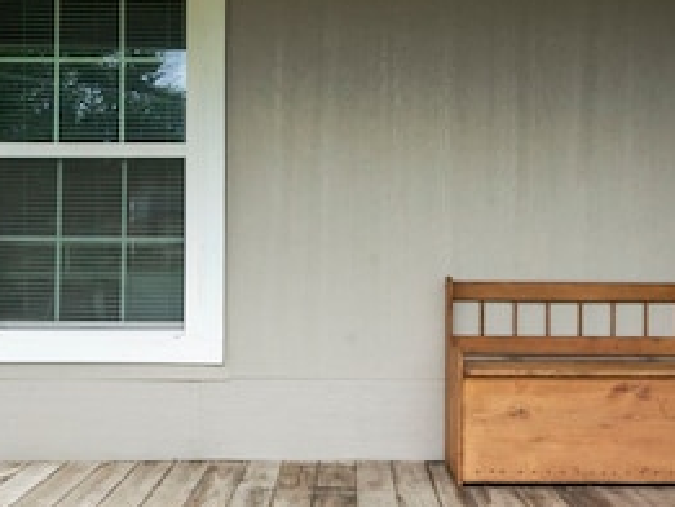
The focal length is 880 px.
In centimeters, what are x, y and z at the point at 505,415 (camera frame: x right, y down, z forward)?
(56, 53, 294)

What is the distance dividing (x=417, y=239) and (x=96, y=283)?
1.22 m

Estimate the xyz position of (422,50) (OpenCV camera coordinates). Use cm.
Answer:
(32, -76, 325)

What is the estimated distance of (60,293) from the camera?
3.35 metres

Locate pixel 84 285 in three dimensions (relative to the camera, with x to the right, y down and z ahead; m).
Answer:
(-0.96, 0.12, 3.34)

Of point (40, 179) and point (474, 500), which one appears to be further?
point (40, 179)

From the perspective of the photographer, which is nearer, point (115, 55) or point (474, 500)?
point (474, 500)

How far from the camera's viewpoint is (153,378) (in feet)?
10.9

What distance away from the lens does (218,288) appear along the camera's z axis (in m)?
3.28

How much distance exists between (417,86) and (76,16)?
4.34 feet

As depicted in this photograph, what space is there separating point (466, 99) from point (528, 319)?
33.7 inches

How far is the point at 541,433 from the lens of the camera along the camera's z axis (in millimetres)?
2928

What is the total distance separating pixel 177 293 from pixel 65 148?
0.69m

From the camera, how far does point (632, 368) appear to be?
2949mm

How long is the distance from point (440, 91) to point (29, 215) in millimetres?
1626

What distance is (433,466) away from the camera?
324 centimetres

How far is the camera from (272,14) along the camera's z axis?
325 centimetres

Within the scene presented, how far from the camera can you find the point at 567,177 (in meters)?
3.27

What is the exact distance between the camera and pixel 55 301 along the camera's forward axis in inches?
132

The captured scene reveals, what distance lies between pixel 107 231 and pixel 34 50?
2.44 ft
